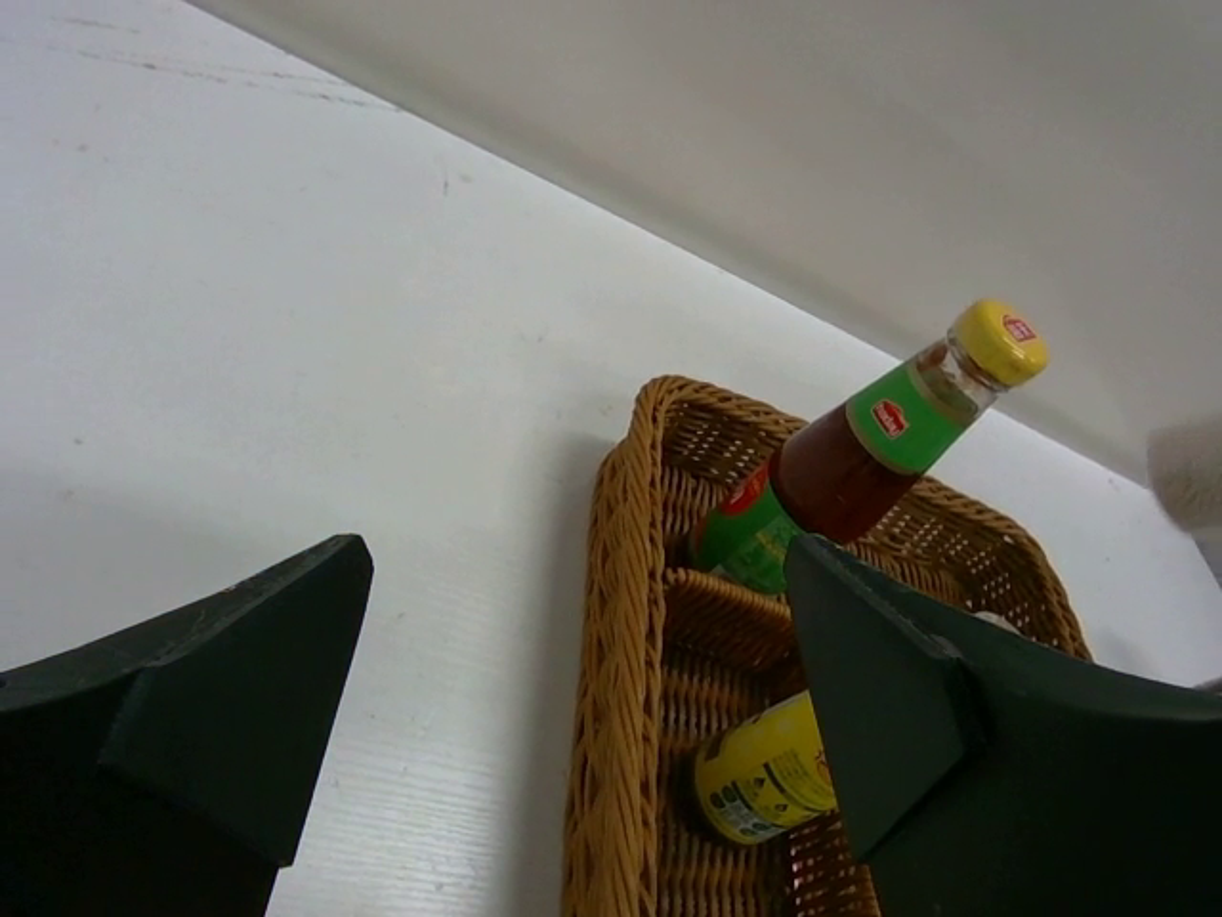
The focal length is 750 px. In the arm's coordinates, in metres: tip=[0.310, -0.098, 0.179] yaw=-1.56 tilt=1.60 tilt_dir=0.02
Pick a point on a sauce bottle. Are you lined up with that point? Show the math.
Sauce bottle: pixel (846, 467)
Where the gripper would land, going straight down: (357, 793)
Gap right in the image ≈ 0.138 m
Gap up in the image ≈ 0.110 m
Image right, in the arm's axes = (cos(yaw), sin(yaw)) = (cos(-1.56), sin(-1.56)) = (0.011, -1.000)
Image up, in the arm's axes = (-sin(yaw), cos(yaw)) = (1.000, 0.011)
Move = gap right × image right + gap up × image up = 0.138 × (0.011, -1.000) + 0.110 × (1.000, 0.011) = (0.112, -0.137) m
Target = tip + move = (0.310, -0.098) + (0.112, -0.137) = (0.422, -0.235) m
Distance to move = √(0.112² + (-0.137)²) = 0.177 m
Lined up (within 0.02 m)? 0.177 ≥ 0.02, so no
